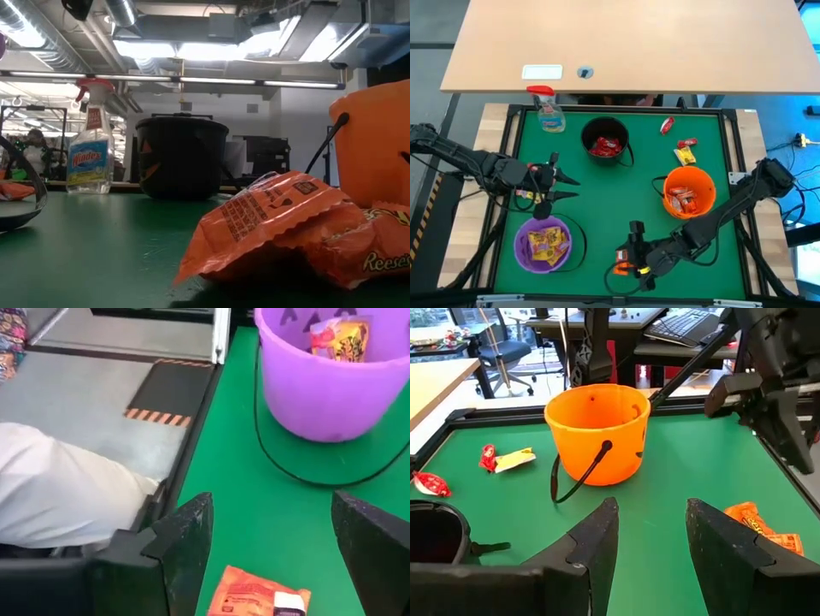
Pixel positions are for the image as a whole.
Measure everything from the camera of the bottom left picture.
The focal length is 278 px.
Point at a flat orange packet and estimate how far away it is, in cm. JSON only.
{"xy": [258, 595], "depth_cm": 22.8}
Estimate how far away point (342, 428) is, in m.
0.29
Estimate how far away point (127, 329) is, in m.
1.94
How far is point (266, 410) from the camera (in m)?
0.38
